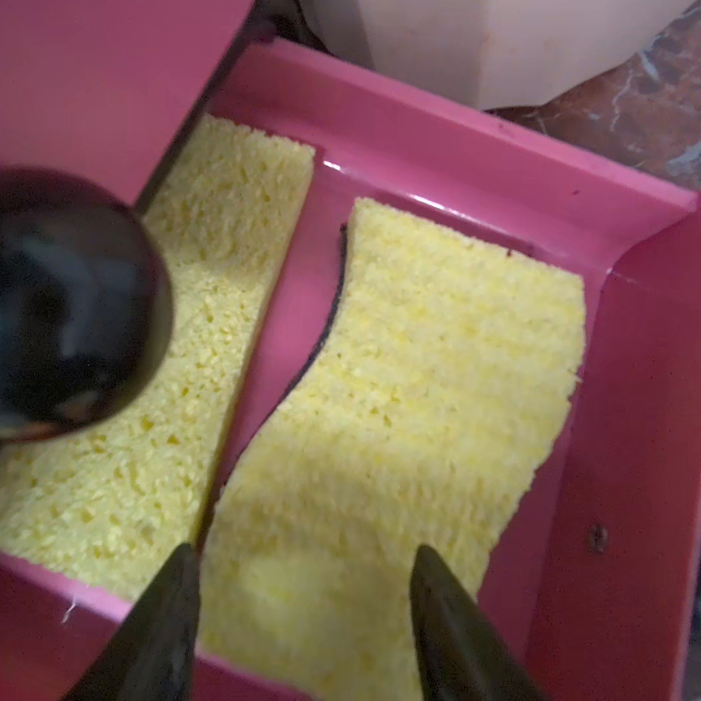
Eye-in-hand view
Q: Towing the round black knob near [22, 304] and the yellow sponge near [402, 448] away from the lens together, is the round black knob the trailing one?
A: yes
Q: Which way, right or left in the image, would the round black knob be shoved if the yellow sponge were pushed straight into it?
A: left
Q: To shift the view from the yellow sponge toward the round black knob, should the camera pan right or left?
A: left
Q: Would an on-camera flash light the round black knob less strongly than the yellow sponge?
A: no
